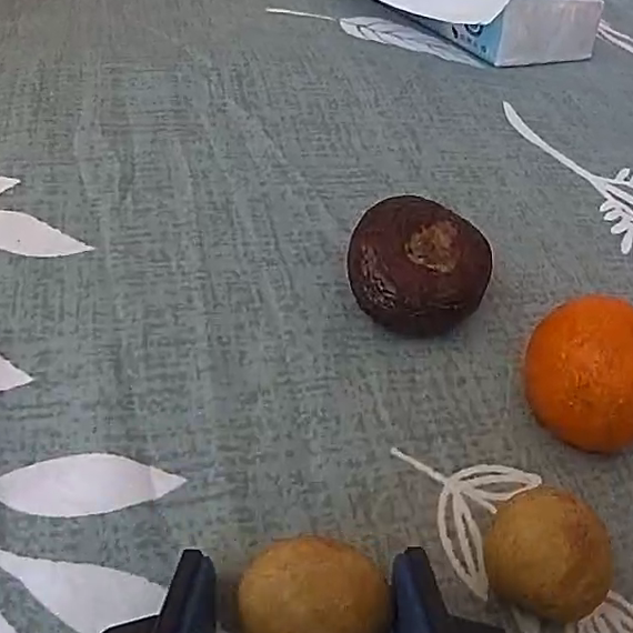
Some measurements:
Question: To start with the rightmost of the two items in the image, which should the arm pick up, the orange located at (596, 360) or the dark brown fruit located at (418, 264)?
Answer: the orange

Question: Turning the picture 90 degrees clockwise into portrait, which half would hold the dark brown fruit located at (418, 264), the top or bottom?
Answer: bottom

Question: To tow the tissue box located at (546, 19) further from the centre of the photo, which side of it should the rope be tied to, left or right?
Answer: right

